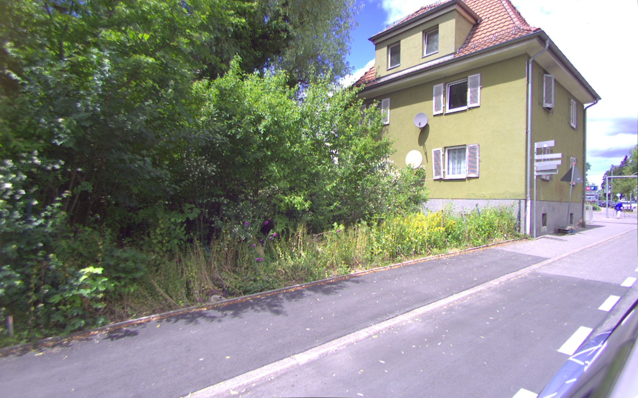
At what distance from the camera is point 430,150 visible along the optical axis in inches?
582

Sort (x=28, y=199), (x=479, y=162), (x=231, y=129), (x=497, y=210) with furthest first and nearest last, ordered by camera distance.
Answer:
(x=479, y=162) → (x=497, y=210) → (x=231, y=129) → (x=28, y=199)

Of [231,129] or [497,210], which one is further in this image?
[497,210]

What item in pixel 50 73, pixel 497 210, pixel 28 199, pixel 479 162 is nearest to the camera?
pixel 50 73

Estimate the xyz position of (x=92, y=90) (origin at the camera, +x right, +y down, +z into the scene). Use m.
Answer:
(-2.44, -1.11, 3.61)

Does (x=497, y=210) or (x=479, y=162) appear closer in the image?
(x=497, y=210)

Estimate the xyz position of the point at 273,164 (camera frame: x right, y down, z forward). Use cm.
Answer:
(-78, -56, 631)

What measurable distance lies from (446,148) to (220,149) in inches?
437

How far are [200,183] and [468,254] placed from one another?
6.50 m

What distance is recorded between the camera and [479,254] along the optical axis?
823 centimetres

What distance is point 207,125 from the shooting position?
597 cm

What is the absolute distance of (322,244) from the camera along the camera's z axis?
21.5ft

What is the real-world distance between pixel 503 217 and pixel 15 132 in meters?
12.6

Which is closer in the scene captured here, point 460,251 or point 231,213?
point 231,213

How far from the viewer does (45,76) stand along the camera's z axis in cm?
326

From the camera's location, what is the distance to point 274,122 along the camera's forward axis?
6304 mm

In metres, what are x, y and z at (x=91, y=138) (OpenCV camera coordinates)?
(-2.65, -0.65, 3.92)

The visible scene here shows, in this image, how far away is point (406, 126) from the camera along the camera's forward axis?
51.7 ft

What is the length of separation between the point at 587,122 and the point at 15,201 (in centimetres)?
2304

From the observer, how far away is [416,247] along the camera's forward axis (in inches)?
313

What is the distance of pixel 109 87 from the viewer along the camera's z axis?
3492 mm

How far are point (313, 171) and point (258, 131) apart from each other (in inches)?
70.9

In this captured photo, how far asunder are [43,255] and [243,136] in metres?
3.19
